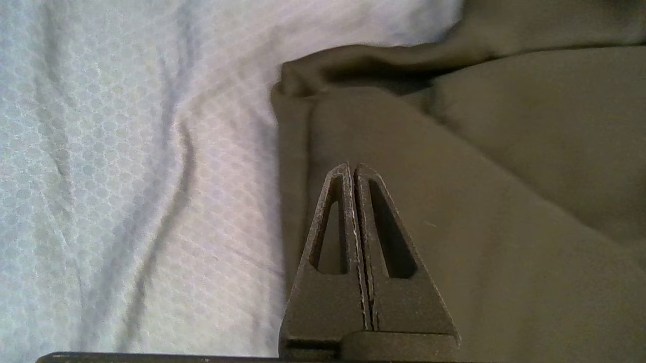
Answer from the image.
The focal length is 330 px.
Which has more distance from the camera: the spot located at (479, 201) or the point at (172, 322)? Tell me briefly. Answer: My answer is the spot located at (479, 201).
please estimate depth for the point at (315, 29)
Round it. Tell me briefly. Answer: 20cm or so.
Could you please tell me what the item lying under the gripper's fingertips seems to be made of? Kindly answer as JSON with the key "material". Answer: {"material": "fabric"}
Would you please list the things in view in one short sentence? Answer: A dark gripper, a dark olive-brown cloth and a pale patterned cloth are in view.
If you stretched a string from the spot located at (479, 201) straight to the point at (172, 322), how long would it be? Round it. Tell me briefly. Answer: Around 20cm.
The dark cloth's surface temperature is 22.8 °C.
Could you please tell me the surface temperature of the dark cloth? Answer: 22.8 °C
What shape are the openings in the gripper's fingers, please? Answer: Roughly triangular
